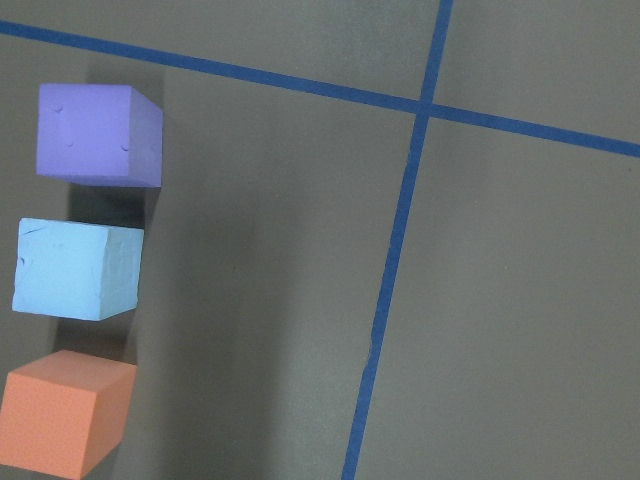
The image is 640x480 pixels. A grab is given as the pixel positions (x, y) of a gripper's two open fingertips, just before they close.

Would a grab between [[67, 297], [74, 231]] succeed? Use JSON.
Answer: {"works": false, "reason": "too_narrow"}

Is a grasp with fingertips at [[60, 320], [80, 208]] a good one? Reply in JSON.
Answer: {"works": true}

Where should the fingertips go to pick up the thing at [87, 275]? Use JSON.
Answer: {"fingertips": [[75, 320], [92, 212]]}

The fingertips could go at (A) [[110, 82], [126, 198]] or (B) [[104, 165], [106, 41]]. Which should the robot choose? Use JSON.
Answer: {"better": "A", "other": "finger_hits_object"}

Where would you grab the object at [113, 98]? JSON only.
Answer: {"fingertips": [[105, 82], [107, 197]]}

